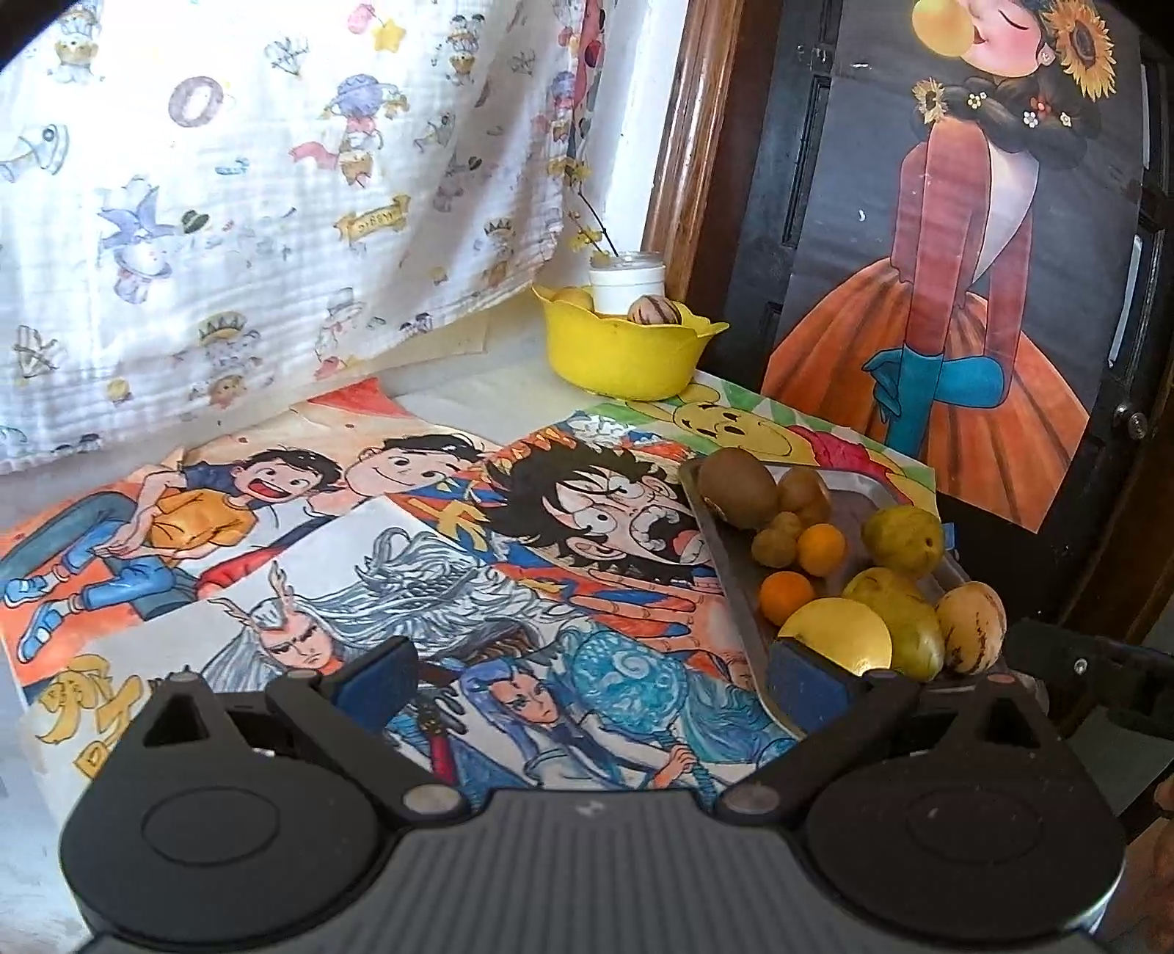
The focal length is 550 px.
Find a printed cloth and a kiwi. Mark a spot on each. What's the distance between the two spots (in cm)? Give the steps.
Printed cloth: pixel (242, 197), depth ≈ 23.6 cm
Kiwi: pixel (735, 481), depth ≈ 36.7 cm
Difference in the image plane ≈ 35.3 cm
Depth difference = 36.7 − 23.6 = 13.1 cm
Total distance = √(difference in the image plane² + depth difference²) = √(35.3² + 13.1²) = 37.7 cm
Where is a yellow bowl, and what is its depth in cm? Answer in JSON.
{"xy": [621, 359], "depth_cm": 53.2}
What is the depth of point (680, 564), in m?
0.332
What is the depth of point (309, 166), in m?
0.264
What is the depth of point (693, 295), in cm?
71.4
